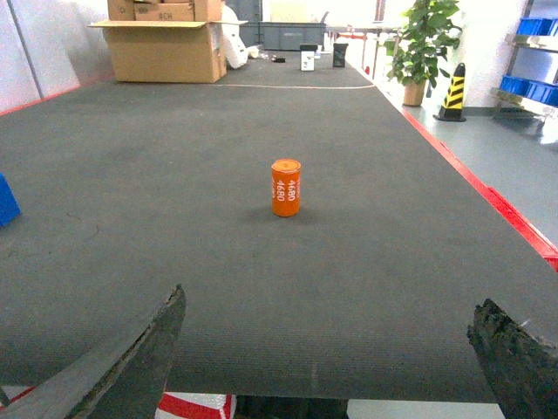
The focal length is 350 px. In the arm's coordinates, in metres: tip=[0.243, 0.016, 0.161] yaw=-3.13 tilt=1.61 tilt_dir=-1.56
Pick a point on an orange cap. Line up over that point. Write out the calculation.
Orange cap: at (286, 187)
Where the gripper would land: below the picture
Gap right in the picture ≈ -0.010 m
Gap up in the picture ≈ 0.408 m
Picture right, in the arm's axes = (cos(yaw), sin(yaw)) = (cos(-3.13), sin(-3.13)) = (-1.000, -0.012)
Picture up, in the arm's axes = (-sin(yaw), cos(yaw)) = (0.012, -1.000)
Move = gap right × picture right + gap up × picture up = -0.010 × (-1.000, -0.012) + 0.408 × (0.012, -1.000) = (0.015, -0.408) m
New position = tip + move = (0.243, 0.016) + (0.015, -0.408) = (0.258, -0.392) m
Distance to move = √(0.015² + (-0.408)²) = 0.408 m
Lined up to begin with (within 0.02 m)? 0.408 ≥ 0.02, so no
